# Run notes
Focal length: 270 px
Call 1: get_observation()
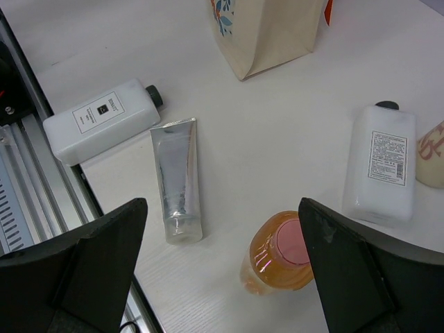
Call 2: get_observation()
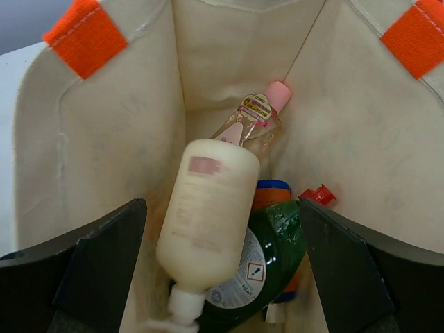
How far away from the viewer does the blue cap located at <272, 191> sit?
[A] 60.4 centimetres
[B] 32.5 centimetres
[B] 32.5 centimetres
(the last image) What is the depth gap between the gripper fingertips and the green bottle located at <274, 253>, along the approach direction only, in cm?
1.8 centimetres
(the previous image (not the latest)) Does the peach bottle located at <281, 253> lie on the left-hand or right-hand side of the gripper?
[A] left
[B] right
[B] right
